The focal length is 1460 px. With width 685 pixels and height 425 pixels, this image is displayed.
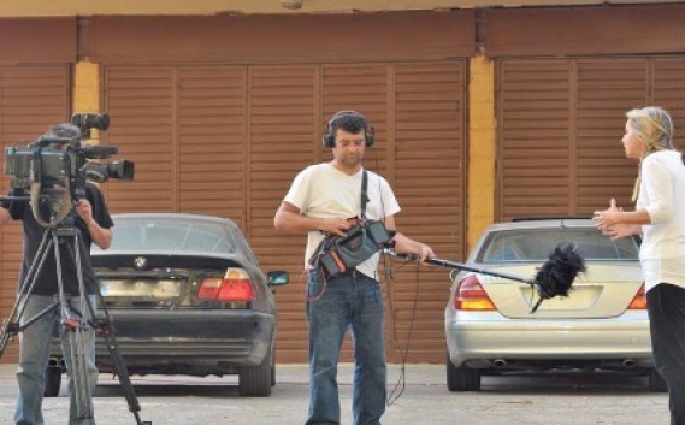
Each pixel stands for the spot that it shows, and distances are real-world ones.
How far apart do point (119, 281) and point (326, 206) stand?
11.4 ft

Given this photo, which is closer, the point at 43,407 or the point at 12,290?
the point at 43,407

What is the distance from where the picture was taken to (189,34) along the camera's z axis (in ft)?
52.6

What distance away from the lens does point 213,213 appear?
16051mm

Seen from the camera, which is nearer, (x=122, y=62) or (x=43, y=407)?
(x=43, y=407)

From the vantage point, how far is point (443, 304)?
1571cm

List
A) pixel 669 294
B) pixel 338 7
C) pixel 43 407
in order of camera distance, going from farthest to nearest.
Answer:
pixel 338 7 → pixel 43 407 → pixel 669 294

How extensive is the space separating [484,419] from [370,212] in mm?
2158

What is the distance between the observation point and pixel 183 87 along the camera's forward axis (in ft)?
52.6

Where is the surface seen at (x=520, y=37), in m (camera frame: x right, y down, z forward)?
(1.92, -1.88, 15.68)

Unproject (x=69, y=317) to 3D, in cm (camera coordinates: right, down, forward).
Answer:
(-137, 52, 729)

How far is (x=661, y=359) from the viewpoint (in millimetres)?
7142

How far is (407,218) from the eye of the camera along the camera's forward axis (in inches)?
621

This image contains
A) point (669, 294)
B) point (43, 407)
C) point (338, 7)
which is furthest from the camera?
point (338, 7)

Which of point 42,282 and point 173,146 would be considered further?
point 173,146

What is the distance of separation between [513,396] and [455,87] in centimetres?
541

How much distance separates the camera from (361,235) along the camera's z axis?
24.9ft

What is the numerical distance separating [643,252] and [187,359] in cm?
441

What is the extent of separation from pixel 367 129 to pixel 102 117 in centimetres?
142

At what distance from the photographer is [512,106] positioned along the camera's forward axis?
15677 millimetres

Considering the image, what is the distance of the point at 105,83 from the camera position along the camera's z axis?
16089 mm

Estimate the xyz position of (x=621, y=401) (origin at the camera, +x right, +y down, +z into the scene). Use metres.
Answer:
(2.02, 1.37, 10.52)

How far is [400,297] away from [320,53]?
9.18ft
